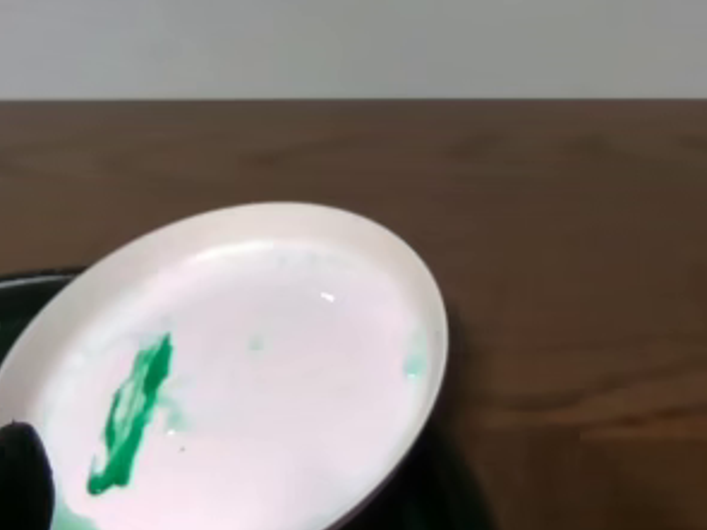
Operator: Depth order question: does point (51, 116) come after point (324, 269) going away from the camera?
Robot: Yes
Operator: Which one's nearer, point (413, 118) or point (538, 509)?
Robot: Point (538, 509)
Operator: I need the depth offset of point (221, 123) relative to point (557, 202), please.
Robot: 116 millimetres
Operator: I want to know how far point (51, 116) is from point (324, 269).
Robot: 348 millimetres
Operator: need distance point (672, 389) to point (538, 509)
Robot: 89 millimetres
Operator: How far from the camera would you say point (672, 389) is?
Robot: 333 millimetres
